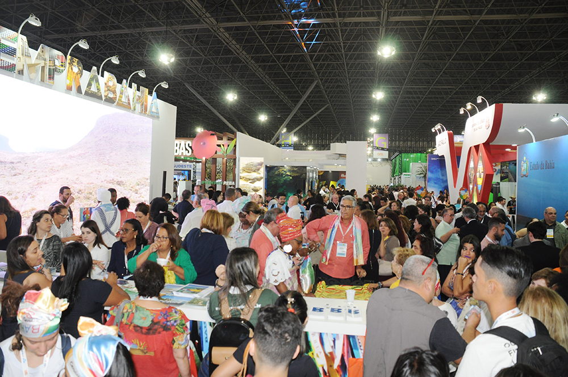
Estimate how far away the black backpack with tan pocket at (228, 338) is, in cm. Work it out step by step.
Opposite edges: (208, 369), (254, 327)
True size ~ 30.6 cm
Size in the image = sqrt((254 - 208)**2 + (369 - 327)**2) = 62 px
Focal length ~ 390 px
Distance from the camera = focal length * true size / size in the image = 390 * 30.6 / 62 = 192.5 cm
